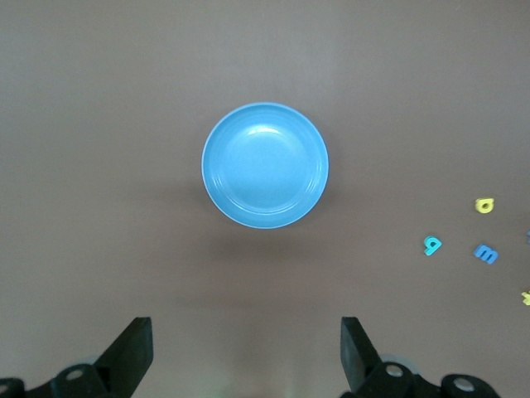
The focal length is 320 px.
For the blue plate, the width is 197 mm.
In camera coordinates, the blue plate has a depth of 522 mm.
